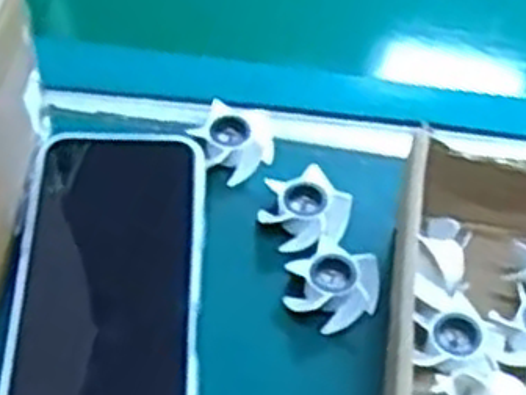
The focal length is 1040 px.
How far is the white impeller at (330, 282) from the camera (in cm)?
50.0
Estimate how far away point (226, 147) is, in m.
0.541
